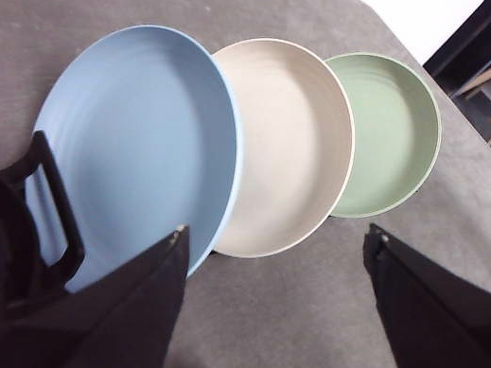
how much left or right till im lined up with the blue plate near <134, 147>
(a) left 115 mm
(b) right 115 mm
(a) left 115 mm
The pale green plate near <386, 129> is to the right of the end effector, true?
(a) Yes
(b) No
(a) Yes
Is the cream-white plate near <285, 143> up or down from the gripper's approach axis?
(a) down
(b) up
(a) down
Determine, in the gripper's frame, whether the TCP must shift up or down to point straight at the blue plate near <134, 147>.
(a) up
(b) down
(b) down
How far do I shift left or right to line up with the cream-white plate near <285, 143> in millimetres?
Right 6 mm.
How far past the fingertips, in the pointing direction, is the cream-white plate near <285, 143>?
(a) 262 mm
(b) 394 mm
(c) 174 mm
(a) 262 mm
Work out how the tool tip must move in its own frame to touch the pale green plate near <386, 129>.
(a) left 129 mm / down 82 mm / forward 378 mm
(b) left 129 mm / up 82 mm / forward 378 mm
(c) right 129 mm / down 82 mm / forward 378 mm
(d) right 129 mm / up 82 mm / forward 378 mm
(c) right 129 mm / down 82 mm / forward 378 mm
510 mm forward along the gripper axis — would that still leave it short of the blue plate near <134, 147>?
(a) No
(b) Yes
(a) No
